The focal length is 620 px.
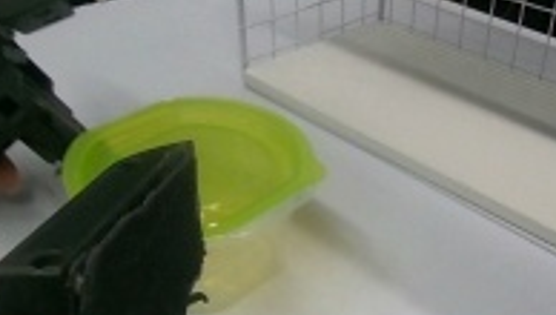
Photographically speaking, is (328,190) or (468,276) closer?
(468,276)

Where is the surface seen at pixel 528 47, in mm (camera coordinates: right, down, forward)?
(224, -99, 528)

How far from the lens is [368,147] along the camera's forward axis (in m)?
0.396

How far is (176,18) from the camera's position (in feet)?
1.937

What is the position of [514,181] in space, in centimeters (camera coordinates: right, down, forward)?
(13.7, 1.4, 34.6)

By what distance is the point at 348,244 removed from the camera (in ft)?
1.074

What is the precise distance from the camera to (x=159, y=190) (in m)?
0.084

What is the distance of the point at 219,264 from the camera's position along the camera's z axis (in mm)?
320

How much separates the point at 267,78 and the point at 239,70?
50 millimetres

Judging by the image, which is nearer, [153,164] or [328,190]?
[153,164]

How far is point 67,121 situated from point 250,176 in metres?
0.100

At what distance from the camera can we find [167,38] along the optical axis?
0.553 meters

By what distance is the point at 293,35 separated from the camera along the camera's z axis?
1.820ft

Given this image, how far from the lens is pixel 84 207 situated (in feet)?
0.260

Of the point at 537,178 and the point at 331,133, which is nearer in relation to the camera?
the point at 537,178

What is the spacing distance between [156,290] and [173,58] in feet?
1.486

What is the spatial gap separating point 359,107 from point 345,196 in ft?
0.281
